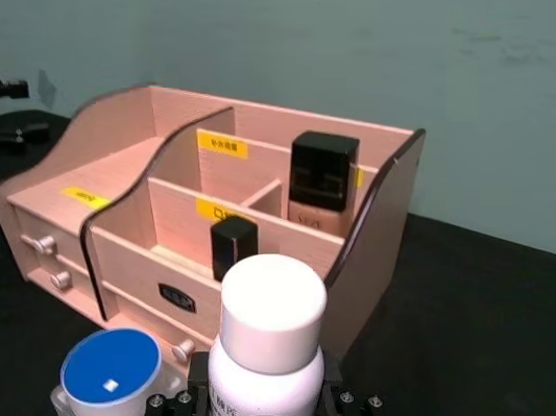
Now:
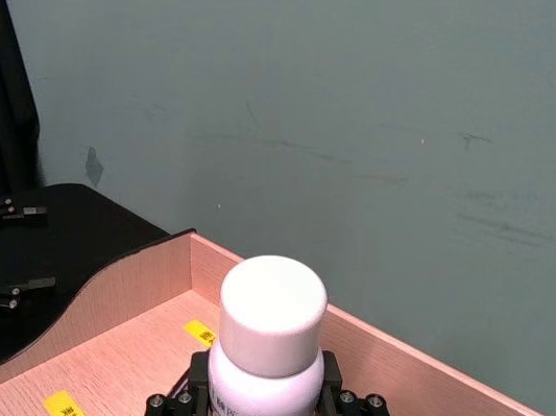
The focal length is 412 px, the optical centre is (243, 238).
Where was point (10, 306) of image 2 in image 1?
[18, 140]
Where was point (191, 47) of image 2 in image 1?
out of view
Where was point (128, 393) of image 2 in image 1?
[122, 183]
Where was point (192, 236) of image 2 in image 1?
[152, 87]
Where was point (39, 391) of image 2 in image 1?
[55, 189]
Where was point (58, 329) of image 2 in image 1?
[61, 151]
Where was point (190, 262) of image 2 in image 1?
[152, 112]
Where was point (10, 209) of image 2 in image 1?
out of view
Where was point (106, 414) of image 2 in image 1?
[109, 193]
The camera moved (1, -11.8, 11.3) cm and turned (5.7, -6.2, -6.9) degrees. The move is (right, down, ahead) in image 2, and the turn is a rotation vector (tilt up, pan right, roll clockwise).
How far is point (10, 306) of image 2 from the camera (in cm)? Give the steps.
Same point in image 1: (18, 140)
Lens distortion: small
With the camera's turn undone = (18, 140) rotated by (-5.7, 6.2, 6.9) degrees = (87, 164)
Shift in y = 164 - 306 = -142 px
Pixels from centre = 164 - 238 = -74 px
Depth = (focal length * move down - pixels from centre * move ahead) / shift = (412 * (-11.8) - (-74) * 11.3) / (-142) = (-4861.6 - (-836.2)) / (-142) = -4025.4 / (-142) = 28.3 cm
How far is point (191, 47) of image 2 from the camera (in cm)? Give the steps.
Same point in image 1: out of view, so can't triangulate
Estimated depth ≈ 47.5 cm
